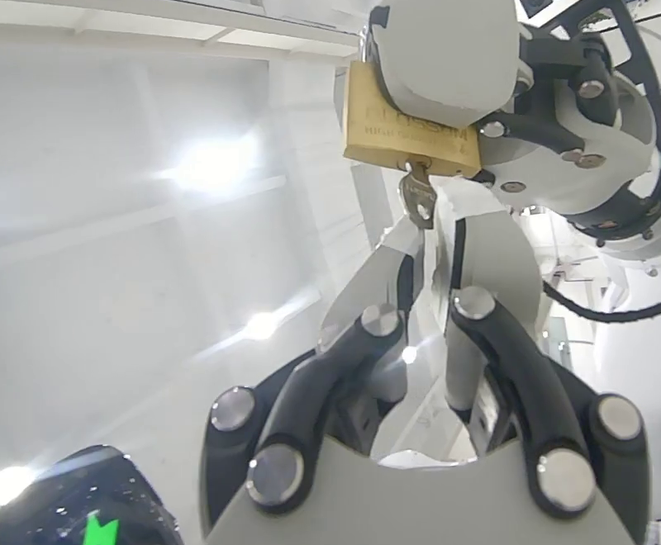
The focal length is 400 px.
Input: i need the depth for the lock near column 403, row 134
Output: 0.136 m.
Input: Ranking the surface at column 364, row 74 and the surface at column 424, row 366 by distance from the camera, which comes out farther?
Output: The surface at column 424, row 366.
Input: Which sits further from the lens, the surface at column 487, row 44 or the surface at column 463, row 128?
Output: The surface at column 463, row 128.
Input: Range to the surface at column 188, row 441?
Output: 3.275 m.
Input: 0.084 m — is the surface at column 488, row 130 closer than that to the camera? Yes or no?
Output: No.
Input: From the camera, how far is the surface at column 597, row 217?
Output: 0.231 m.
